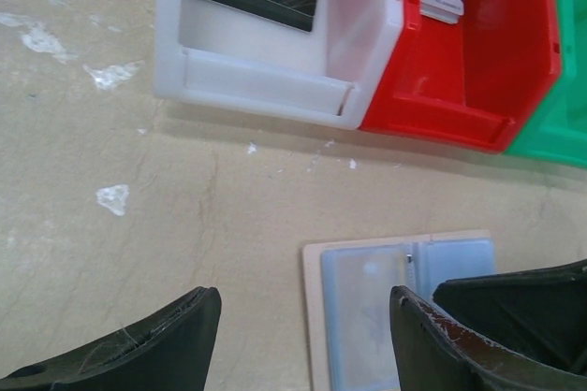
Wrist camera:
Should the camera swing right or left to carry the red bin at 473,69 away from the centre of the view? Left.
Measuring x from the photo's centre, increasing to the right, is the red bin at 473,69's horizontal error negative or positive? Positive.
